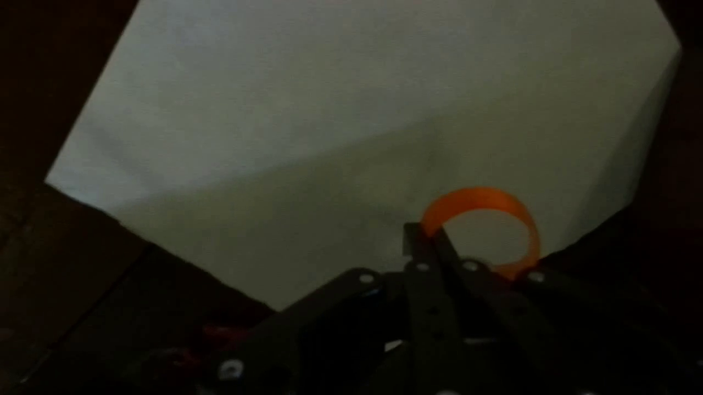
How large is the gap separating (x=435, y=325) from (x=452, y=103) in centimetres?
14.8

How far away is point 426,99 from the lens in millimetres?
209

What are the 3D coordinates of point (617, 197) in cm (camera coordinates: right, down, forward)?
(17.6, -0.1, 26.9)

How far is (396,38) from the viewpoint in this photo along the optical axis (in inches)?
7.44

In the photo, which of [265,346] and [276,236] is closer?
[265,346]

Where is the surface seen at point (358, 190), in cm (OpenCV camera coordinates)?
(0.3, -0.5, 23.3)

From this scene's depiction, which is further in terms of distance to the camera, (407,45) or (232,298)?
(232,298)

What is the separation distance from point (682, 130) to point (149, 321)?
1.117ft

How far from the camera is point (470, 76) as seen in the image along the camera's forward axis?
206mm

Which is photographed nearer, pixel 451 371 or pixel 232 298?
pixel 451 371

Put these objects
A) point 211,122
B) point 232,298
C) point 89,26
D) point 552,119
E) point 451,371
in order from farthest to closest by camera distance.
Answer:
point 232,298, point 552,119, point 211,122, point 89,26, point 451,371

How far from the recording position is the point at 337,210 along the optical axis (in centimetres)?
23.9

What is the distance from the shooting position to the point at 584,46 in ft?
0.676

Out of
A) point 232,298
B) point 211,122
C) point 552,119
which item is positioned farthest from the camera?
point 232,298

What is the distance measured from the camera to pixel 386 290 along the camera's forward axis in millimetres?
123

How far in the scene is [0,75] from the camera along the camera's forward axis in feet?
0.568

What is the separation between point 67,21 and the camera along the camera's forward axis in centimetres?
16.5

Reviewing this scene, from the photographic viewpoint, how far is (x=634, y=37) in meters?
0.207

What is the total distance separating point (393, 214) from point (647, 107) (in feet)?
0.522

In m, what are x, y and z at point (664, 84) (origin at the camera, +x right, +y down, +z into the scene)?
(0.174, -0.065, 0.226)

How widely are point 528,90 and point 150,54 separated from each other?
18.6 cm

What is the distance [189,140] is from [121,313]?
13.4cm

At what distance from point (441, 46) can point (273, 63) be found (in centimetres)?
8.1
